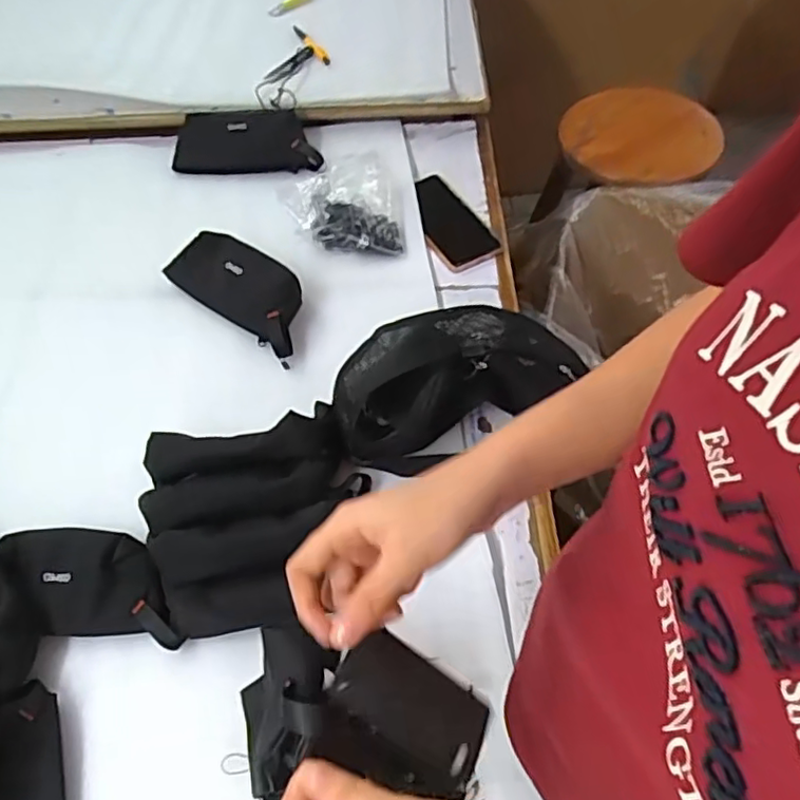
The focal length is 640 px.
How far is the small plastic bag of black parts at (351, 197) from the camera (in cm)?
82.2
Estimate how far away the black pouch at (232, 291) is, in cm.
76.5
